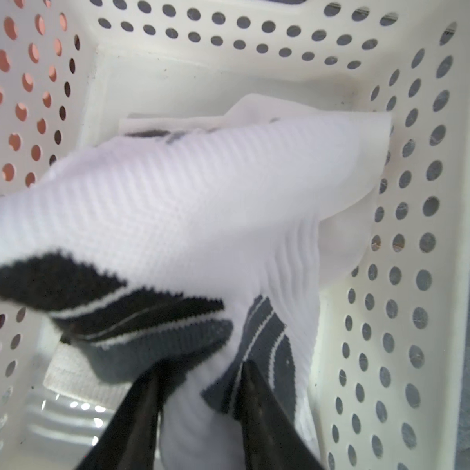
Question: you're the gripper. is the white basket located at (385, 394) less than 4 centimeters from your fingertips? True or false?
Answer: false

